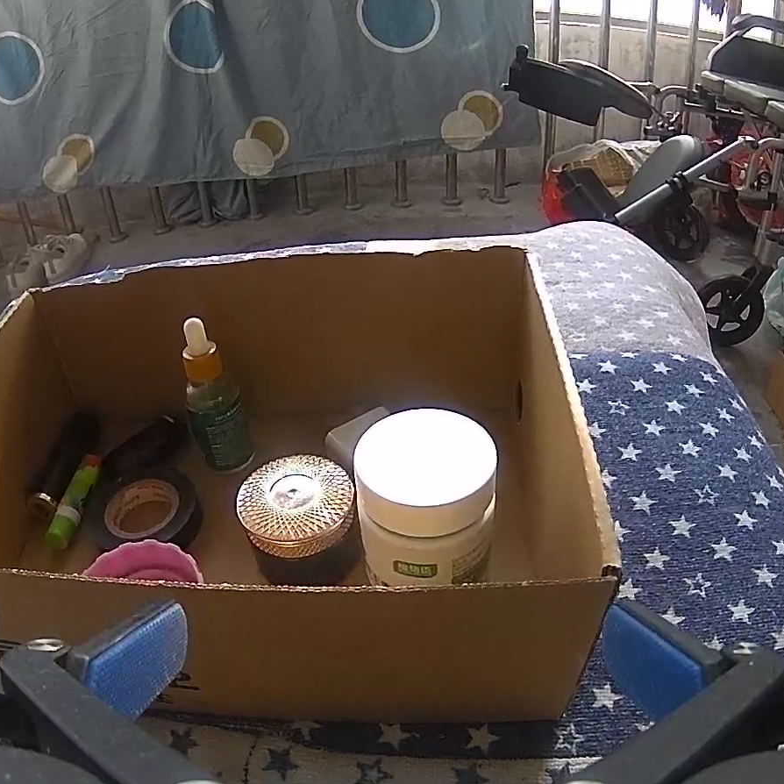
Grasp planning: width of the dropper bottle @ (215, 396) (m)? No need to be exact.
around 0.03 metres
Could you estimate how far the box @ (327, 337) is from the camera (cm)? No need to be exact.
around 42 centimetres
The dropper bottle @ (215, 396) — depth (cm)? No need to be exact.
around 37 centimetres
